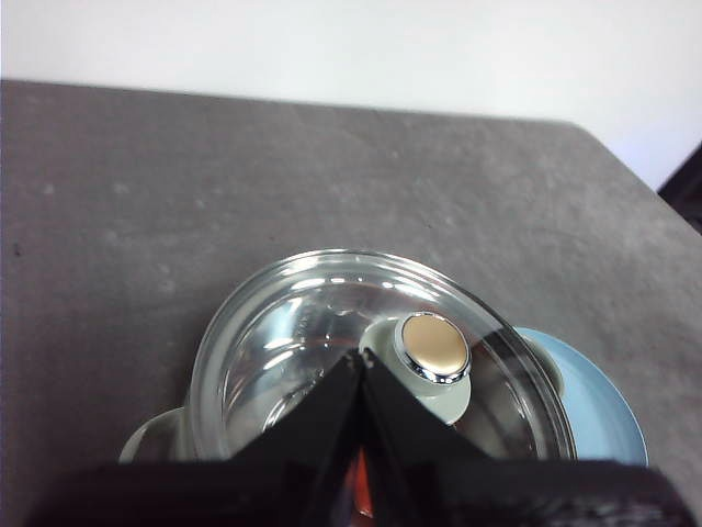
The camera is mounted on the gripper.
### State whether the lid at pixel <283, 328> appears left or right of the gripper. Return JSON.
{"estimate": "left"}

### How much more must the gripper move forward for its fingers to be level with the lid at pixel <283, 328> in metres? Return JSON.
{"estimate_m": 0.197}

